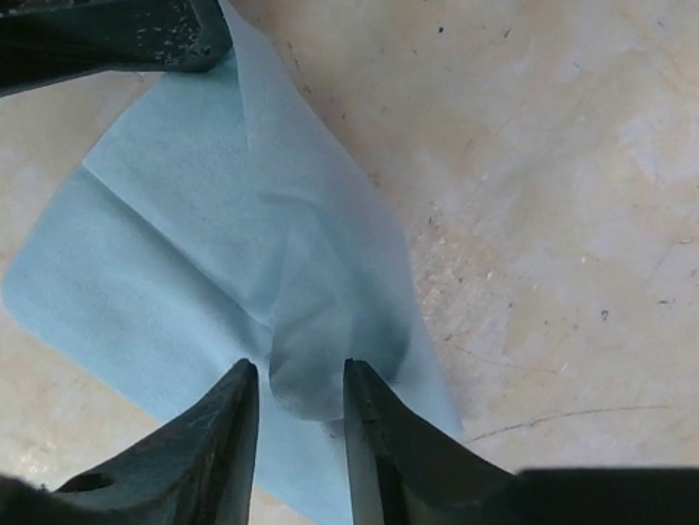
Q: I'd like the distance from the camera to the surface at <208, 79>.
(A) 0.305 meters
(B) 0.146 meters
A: (B) 0.146 meters
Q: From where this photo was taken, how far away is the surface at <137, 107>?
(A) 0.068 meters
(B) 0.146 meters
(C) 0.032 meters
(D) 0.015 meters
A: (B) 0.146 meters
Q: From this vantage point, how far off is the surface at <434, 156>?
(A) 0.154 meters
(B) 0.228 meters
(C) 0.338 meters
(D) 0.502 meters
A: (A) 0.154 meters
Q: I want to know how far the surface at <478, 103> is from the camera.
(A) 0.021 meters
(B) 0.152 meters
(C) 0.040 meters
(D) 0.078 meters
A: (B) 0.152 meters
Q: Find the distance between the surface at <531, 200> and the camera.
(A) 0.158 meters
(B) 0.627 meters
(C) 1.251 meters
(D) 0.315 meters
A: (A) 0.158 meters
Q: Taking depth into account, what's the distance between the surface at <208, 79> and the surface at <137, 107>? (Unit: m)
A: 0.020 meters
